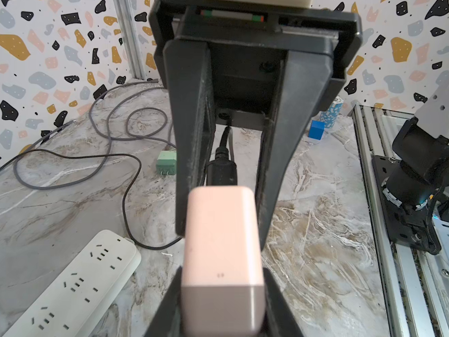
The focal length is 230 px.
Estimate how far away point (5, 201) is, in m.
0.415
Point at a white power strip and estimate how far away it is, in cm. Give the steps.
Location: (74, 292)
Opposite edges: (50, 283), (96, 325)
Apparent size = √((96 − 50)² + (325 − 283)²) = 62 px
Real size ≈ 7.8 cm
Depth = focal length × real size ÷ apparent size = 230 × 7.8 ÷ 62 = 28.9 cm
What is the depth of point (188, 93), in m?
0.099
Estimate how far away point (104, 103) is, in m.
0.660
